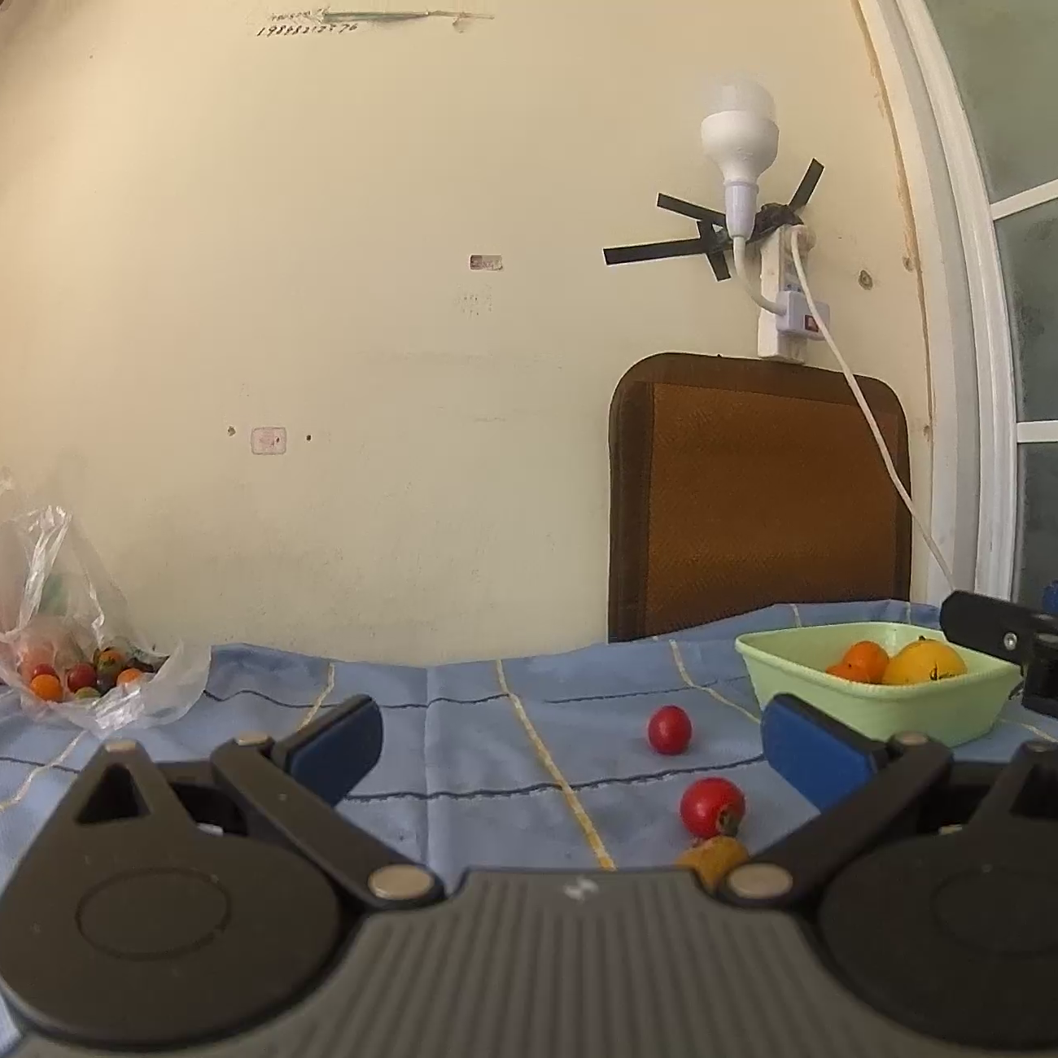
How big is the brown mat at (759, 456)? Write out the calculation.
True span ~ 25.6 cm
Opposite edges: (759, 359), (759, 608)
Apparent span = 608 - 359 = 249 px
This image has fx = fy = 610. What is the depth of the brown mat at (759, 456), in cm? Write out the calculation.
Depth = focal length * true span / apparent span = 610 * 25.6 / 249 = 62.7 cm
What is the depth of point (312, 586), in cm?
52.0
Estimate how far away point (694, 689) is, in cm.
48.4
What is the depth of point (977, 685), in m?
0.300
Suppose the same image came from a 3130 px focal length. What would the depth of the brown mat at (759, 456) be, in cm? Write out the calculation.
Depth = focal length * true span / apparent span = 3130 * 25.6 / 249 = 321.8 cm
